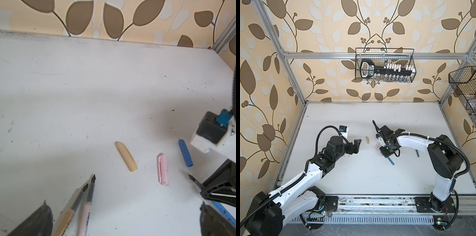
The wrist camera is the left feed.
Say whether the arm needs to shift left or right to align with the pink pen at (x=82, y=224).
Left.
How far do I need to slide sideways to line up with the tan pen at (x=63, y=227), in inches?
3.3 inches to the left.
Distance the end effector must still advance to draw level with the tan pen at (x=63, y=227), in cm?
6.5 centimetres.
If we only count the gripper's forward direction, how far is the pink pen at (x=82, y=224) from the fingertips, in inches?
2.8 inches.
